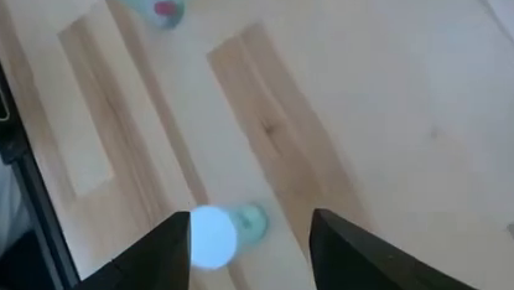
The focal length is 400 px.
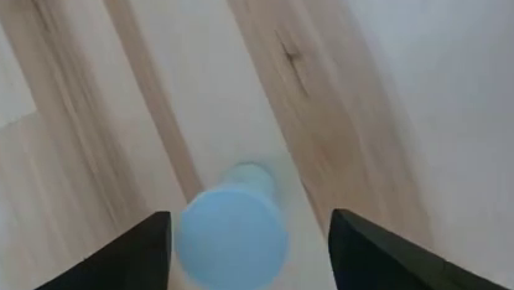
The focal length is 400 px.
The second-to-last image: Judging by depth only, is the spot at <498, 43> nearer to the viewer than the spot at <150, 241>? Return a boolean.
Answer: false
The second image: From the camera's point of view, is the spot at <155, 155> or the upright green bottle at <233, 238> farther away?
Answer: the spot at <155, 155>
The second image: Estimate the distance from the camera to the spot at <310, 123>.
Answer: about 5.9 inches
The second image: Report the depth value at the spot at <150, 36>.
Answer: about 5.9 inches
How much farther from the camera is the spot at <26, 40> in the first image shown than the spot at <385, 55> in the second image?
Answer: 5.0 inches
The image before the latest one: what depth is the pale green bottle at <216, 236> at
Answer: about 6.5 inches
